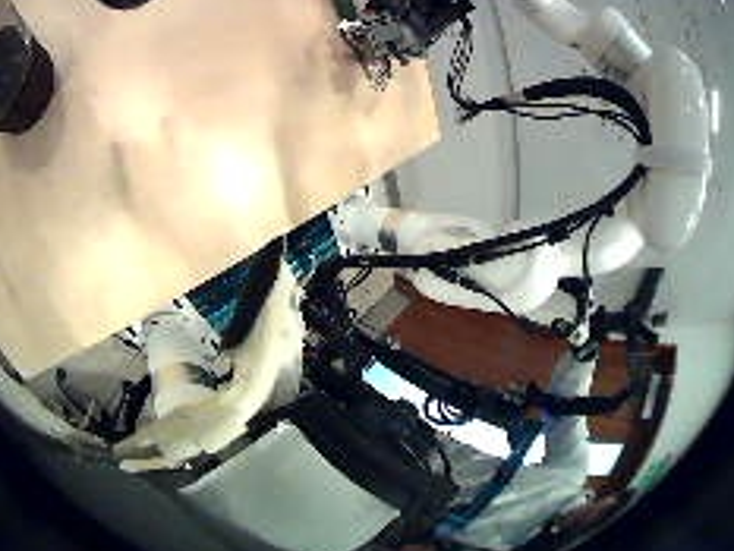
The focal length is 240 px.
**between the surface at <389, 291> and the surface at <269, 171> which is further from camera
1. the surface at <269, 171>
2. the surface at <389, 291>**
2

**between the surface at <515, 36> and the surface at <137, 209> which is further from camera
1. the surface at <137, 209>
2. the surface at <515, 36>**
2

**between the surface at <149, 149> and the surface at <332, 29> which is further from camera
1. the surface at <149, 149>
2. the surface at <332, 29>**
2

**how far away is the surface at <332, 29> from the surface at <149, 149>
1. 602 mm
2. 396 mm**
2

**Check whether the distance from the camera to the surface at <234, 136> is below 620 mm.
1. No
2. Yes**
2

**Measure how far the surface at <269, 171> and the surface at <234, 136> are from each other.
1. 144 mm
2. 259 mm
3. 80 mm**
3

